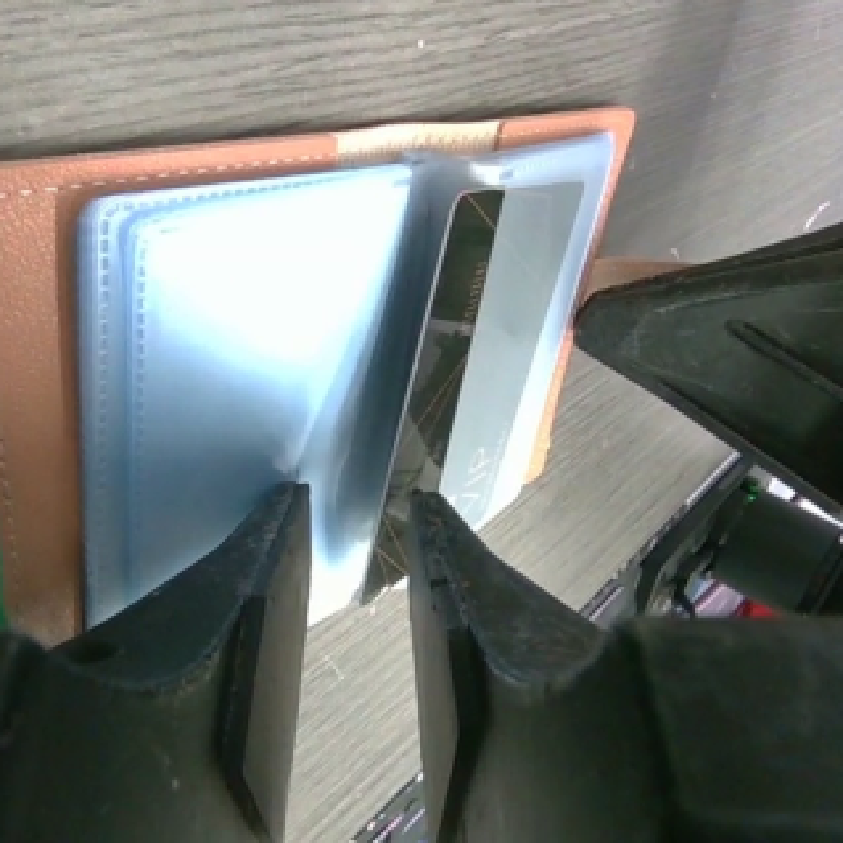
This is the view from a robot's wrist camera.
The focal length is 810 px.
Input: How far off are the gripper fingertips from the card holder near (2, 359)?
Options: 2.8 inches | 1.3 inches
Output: 2.8 inches
